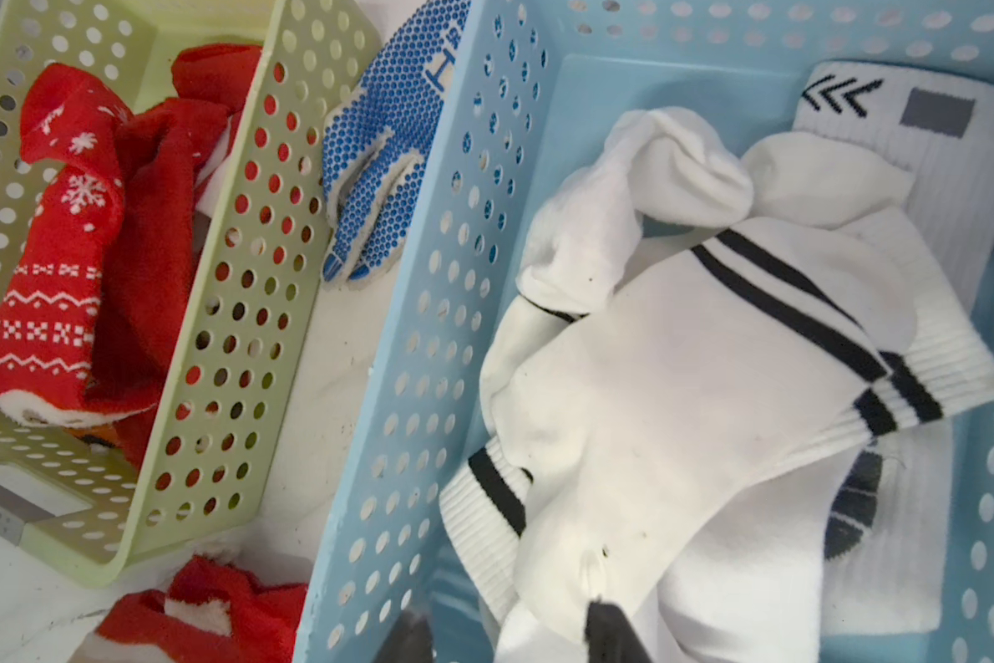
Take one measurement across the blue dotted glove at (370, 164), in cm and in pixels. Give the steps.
Actual size: about 14.3 cm
Endpoints: (337, 280), (415, 12)
Apparent size = sqrt((415 - 337)^2 + (280 - 12)^2) = 279 px
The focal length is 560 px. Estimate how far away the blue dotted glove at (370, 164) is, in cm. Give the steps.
Depth = focal length * actual size / apparent size = 560 * 14.3 / 279 = 28.7 cm
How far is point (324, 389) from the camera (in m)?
0.307
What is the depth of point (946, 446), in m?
0.190
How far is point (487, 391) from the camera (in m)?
0.247
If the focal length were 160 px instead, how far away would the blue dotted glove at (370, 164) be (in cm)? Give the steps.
Depth = focal length * actual size / apparent size = 160 * 14.3 / 279 = 8.2 cm
